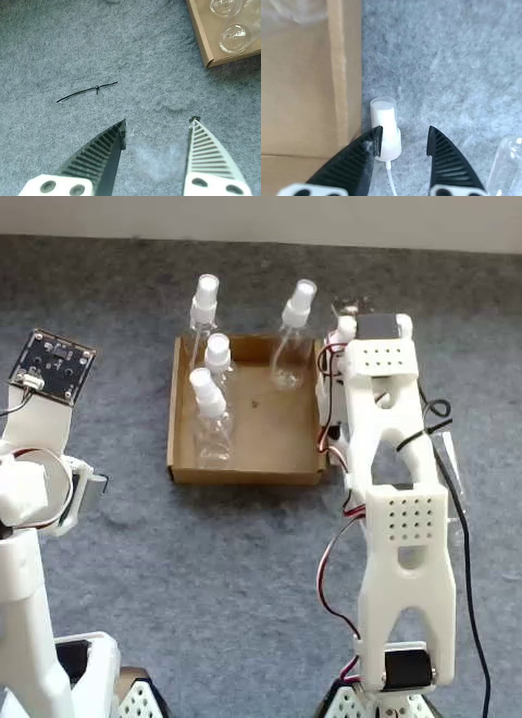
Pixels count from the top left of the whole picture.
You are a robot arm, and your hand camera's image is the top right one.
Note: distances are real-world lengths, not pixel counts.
Can you estimate how far point (435, 161) is from point (388, 20)?
approx. 80 millimeters
Could you check if point (441, 160) is closer to the camera than 200 millimeters? Yes or no?
yes
How far is point (480, 135) away from point (266, 165)?
approx. 165 millimeters
What distance is point (286, 68) from the camera at?
approx. 118 millimeters
Does point (480, 135) lie farther from the camera than point (316, 180)? Yes or no?
yes
Estimate the camera's range to point (266, 165).
approx. 141 millimeters
